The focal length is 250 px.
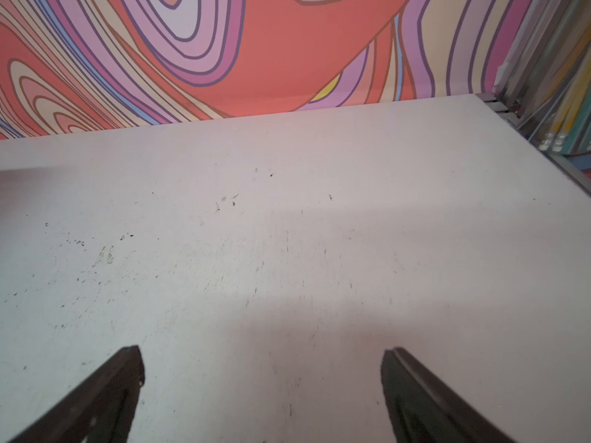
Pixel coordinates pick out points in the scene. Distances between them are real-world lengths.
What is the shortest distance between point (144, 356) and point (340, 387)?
0.420 feet

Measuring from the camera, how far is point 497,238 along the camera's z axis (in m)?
0.215

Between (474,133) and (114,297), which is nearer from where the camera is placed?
(114,297)

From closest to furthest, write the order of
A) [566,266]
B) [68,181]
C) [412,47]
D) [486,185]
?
[566,266]
[486,185]
[68,181]
[412,47]

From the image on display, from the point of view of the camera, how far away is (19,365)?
0.154m

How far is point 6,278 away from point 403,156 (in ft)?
1.352

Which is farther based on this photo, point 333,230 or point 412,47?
point 412,47

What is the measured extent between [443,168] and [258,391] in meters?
0.263

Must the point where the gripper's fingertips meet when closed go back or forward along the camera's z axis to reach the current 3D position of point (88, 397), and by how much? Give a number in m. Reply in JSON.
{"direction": "back", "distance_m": 0.032}

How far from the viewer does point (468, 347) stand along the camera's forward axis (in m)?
0.161

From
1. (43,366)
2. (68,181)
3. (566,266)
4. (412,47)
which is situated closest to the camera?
(43,366)

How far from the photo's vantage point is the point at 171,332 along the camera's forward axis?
0.553 feet

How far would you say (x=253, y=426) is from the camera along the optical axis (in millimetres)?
134

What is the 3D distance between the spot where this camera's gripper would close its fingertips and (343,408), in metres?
0.074

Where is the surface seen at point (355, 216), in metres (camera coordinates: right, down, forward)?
(0.054, -0.004, 0.237)

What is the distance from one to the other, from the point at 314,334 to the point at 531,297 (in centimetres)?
14.6

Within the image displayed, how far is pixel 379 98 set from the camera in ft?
1.363

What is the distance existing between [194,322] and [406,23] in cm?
42.9

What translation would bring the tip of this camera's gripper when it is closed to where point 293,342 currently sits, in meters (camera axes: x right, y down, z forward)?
(0.006, 0.024, 0.069)

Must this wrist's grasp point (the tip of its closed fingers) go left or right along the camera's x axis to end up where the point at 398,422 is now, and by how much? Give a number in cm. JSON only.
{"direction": "right", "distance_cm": 4.4}

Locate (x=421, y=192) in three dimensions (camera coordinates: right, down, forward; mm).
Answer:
(121, -27, 255)

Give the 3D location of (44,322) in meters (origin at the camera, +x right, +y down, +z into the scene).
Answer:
(-0.194, 0.073, 0.174)

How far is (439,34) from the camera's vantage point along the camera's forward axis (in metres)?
0.363

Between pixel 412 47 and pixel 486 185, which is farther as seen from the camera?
pixel 412 47

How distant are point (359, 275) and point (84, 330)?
0.209 m

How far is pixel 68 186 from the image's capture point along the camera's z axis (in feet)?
0.952

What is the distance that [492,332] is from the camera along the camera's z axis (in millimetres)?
167
